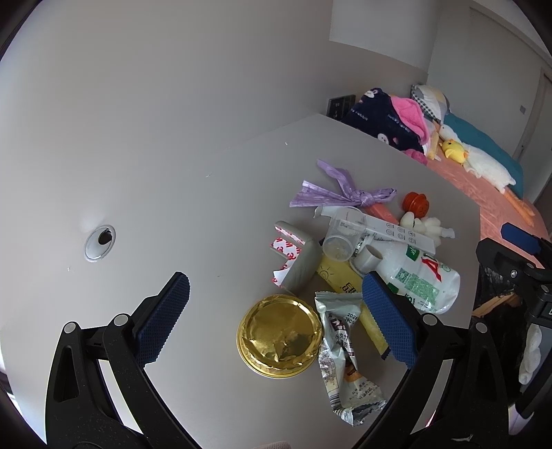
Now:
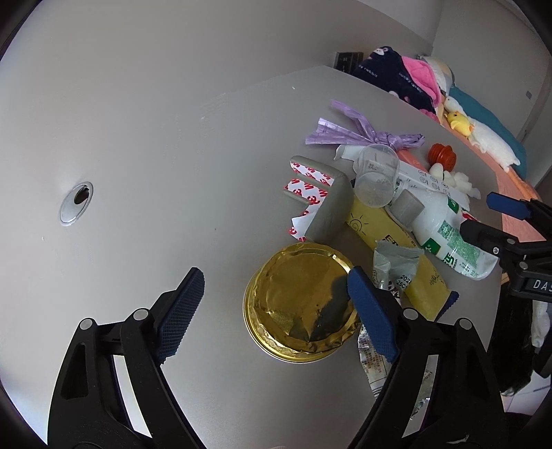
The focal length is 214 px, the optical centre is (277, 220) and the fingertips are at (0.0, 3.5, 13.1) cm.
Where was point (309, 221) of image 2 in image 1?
[285, 275]
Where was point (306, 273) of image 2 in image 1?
[279, 315]
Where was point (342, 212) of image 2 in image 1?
[310, 268]
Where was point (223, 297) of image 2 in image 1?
[220, 329]
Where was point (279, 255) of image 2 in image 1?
[261, 303]
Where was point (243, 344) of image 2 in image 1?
[237, 367]
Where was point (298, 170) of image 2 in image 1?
[281, 231]
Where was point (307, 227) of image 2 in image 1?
[282, 279]
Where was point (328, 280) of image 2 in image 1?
[294, 321]
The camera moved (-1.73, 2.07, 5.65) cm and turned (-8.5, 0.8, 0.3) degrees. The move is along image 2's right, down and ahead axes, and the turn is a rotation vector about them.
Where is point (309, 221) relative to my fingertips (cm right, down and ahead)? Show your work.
Same point in image 1: (285, 275)
Lens distortion: small
With the camera's turn undone = (285, 275) rotated by (8.5, -0.8, -0.3) degrees = (282, 242)
Parallax in x = 282 - 309 = -27 px
Pixels from centre = 282 - 277 = 5 px
Depth = (focal length * move right - pixels from centre * move ahead) / parallax = (214 * (-1.73) - 5 * 5.65) / (-27) = (-370.22 - 28.25) / (-27) = -398.47 / (-27) = 14.8 cm
Right of the camera = (x - centre x) * depth / focal length = (309 - 277) * 14.8 / 214 = 2.2 cm
Down from the camera = (y - centre y) * depth / focal length = (221 - 220) * 14.8 / 214 = 0.1 cm
Offset = (right, down, depth) - fingertips = (2.2, 0.1, 14.8) - (0.0, 3.5, 13.1) = (2.2, -3.4, 1.7) cm
Between the fingers? no
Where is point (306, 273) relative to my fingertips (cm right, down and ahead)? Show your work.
Same point in image 1: (279, 315)
Lens distortion: small
With the camera's turn undone = (279, 315) rotated by (8.5, -0.8, -0.3) degrees = (276, 279)
Parallax in x = 276 - 306 = -30 px
Pixels from centre = 276 - 277 = -1 px
Depth = (focal length * move right - pixels from centre * move ahead) / parallax = (214 * (-1.73) - (-1) * 5.65) / (-30) = (-370.22 - (-5.65)) / (-30) = -364.57 / (-30) = 12.2 cm
Right of the camera = (x - centre x) * depth / focal length = (306 - 277) * 12.2 / 214 = 1.7 cm
Down from the camera = (y - centre y) * depth / focal length = (273 - 220) * 12.2 / 214 = 3.0 cm
Offset = (right, down, depth) - fingertips = (1.7, 3.0, 12.2) - (0.0, 3.5, 13.1) = (1.7, -0.5, -0.9) cm
Between the fingers? yes
